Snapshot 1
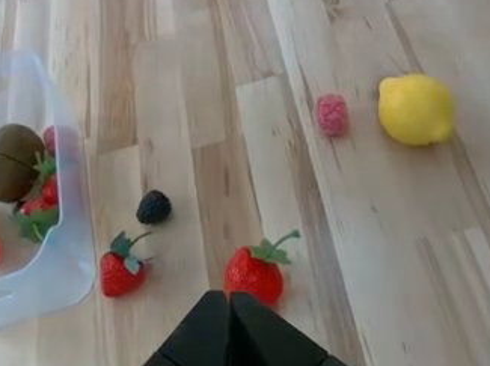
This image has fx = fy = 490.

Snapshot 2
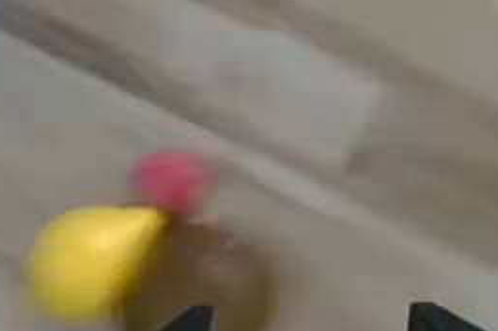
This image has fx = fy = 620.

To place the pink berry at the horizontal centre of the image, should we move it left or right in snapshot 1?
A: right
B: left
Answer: B
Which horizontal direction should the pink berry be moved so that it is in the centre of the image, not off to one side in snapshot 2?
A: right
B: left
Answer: A
